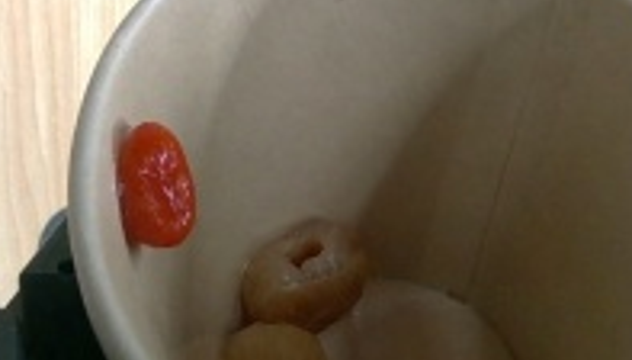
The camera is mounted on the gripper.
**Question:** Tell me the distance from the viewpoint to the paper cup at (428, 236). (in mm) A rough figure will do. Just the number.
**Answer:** 146

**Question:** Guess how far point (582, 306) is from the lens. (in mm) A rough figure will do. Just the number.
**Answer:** 104

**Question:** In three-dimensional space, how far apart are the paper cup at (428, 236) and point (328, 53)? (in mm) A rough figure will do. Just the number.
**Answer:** 51

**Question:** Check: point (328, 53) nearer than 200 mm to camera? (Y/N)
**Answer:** Y.

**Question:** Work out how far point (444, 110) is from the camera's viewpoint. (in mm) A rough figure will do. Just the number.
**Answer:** 123

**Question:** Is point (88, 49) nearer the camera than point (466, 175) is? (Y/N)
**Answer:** N.

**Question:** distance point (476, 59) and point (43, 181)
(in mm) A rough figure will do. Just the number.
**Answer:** 323

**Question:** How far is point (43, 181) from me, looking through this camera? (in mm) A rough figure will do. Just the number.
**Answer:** 382

